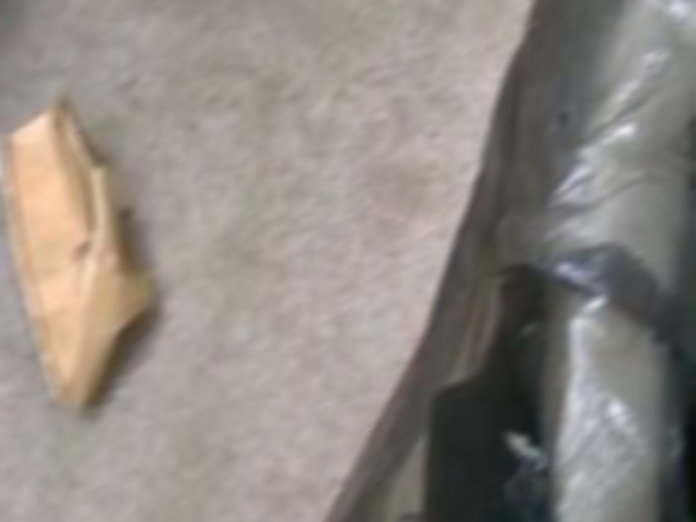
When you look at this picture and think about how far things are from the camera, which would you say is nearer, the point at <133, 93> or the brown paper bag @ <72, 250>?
the brown paper bag @ <72, 250>
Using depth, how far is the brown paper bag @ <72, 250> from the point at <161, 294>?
6.6 cm
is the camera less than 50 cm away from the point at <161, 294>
no
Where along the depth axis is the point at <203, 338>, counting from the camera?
61.8 cm
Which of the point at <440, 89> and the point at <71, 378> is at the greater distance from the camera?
the point at <440, 89>
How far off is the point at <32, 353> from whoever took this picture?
63.5 cm
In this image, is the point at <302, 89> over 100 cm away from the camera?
no
